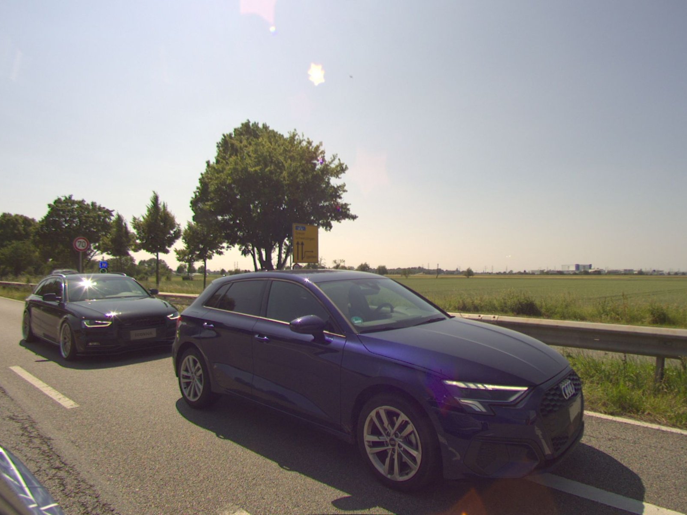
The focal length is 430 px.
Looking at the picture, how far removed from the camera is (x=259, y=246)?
98.7ft

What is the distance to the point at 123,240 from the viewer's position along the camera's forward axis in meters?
54.6

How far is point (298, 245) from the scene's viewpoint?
24.9m

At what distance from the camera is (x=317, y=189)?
27.4 metres

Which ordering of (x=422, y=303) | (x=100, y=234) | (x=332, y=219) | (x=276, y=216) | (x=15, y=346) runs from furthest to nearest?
(x=100, y=234) → (x=332, y=219) → (x=276, y=216) → (x=15, y=346) → (x=422, y=303)

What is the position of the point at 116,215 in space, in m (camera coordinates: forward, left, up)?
(55.53, 29.14, 5.25)

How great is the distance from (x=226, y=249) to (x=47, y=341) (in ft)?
98.8

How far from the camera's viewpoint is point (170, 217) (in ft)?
157

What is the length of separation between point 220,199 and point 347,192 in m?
8.62

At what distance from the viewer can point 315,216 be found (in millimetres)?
27755

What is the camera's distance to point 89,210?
60.5 metres

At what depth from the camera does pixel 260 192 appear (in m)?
28.7

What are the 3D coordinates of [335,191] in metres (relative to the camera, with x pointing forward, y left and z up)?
(28.55, 0.53, 4.31)

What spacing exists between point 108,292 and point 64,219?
198 ft

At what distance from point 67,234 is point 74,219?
2498 millimetres

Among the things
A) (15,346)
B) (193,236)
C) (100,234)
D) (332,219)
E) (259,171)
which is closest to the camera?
(15,346)

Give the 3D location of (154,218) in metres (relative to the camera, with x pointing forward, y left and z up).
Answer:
(47.20, 20.64, 4.11)

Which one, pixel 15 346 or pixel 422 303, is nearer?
pixel 422 303

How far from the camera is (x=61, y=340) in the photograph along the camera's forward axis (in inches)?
283

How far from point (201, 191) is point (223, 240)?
25.0ft

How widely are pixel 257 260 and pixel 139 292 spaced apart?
26455mm

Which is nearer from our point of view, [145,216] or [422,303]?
[422,303]

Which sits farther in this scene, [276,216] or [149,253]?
[149,253]
